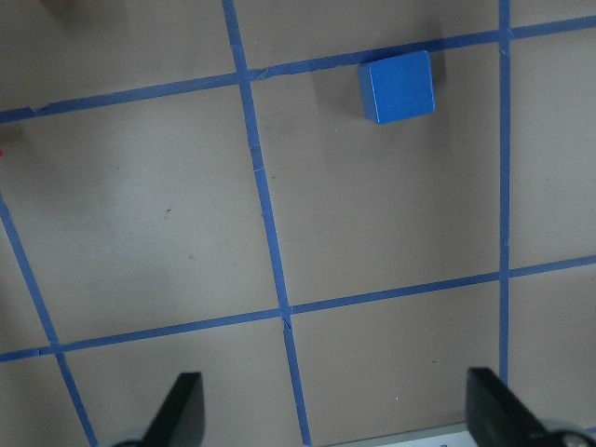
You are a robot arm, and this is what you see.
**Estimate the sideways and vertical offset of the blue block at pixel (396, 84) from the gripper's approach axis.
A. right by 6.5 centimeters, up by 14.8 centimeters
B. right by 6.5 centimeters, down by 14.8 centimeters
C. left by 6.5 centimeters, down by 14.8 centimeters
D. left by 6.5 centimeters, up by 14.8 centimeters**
A

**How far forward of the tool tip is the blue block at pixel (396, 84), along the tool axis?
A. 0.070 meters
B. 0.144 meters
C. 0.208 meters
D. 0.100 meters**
C

